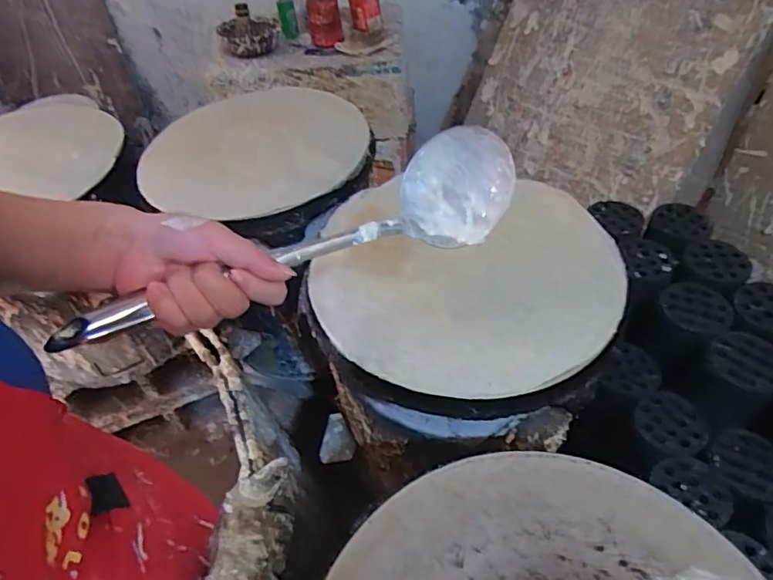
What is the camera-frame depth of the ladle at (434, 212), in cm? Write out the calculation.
Edges: (49, 353), (488, 129)
True size across the view ≈ 35.0 cm
Size in pixels = √((488 - 49)² + (353 - 129)²) = 493 px
Focal length ≈ 540 px
Depth = focal length × true size / size in pixels = 540 × 35.0 / 493 = 38.3 cm
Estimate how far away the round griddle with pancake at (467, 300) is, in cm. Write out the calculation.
Edges: (308, 292), (628, 292)
True size across the view ≈ 40.4 cm
Size in pixels = 628 - 308 = 320 px
Depth = focal length × true size / size in pixels = 540 × 40.4 / 320 = 68.2 cm
